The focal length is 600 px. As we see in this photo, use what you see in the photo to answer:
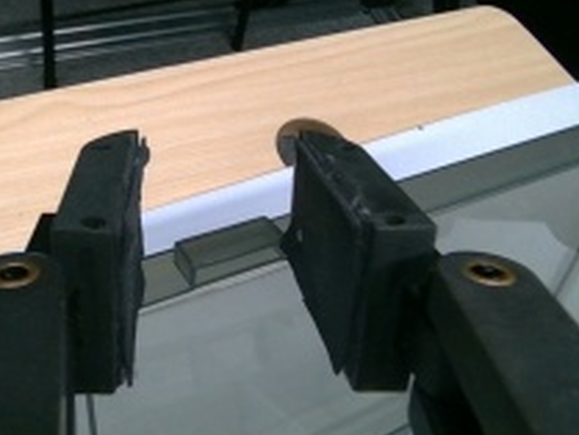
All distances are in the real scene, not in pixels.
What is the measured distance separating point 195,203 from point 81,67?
95.4 centimetres

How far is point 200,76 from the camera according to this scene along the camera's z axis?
37.4 centimetres

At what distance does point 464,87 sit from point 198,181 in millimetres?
225

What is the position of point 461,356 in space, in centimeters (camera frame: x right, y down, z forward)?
(1.8, 1.5, 7.0)

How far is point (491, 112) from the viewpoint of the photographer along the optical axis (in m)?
0.41

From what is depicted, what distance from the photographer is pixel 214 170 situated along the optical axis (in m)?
0.34

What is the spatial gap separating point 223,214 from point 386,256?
221mm

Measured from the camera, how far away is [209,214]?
11.70 inches

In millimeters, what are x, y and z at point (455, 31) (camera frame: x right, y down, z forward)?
(126, -145, 488)

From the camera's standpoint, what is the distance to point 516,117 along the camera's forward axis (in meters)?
0.41

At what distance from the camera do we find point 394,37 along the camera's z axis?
46.0 centimetres

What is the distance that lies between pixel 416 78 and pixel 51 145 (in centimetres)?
26.2

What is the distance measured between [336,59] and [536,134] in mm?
136

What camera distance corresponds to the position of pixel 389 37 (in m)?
0.46

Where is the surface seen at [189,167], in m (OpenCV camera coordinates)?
(-0.057, -0.028, 0.337)

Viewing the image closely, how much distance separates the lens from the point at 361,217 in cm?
8.6

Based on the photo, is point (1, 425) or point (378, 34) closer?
point (1, 425)

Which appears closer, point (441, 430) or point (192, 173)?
point (441, 430)

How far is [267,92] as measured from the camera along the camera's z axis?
387 mm

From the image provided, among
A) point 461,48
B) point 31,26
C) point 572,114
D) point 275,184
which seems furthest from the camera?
point 31,26

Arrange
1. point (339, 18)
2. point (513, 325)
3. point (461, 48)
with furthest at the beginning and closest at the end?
point (339, 18)
point (461, 48)
point (513, 325)

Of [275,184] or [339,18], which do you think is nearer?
[275,184]
